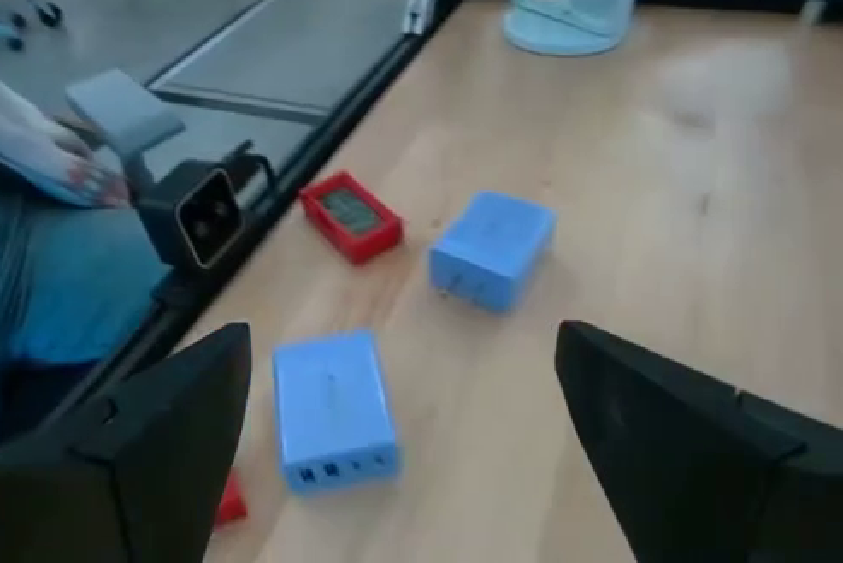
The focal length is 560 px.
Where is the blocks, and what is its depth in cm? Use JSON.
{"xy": [332, 406], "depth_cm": 22.0}
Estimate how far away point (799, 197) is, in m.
0.312
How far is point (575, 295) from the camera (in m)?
0.281
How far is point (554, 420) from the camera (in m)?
0.233
